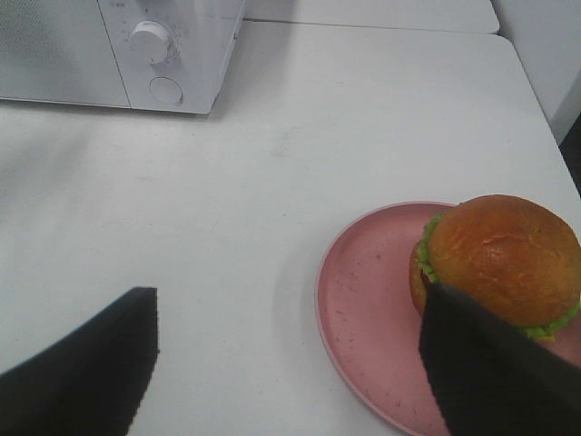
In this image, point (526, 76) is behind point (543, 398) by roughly 54.2 centimeters.
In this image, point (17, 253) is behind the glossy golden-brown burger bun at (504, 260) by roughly 12.2 centimeters.
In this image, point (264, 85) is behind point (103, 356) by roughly 50.0 centimeters.
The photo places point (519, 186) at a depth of 48.2 centimeters.
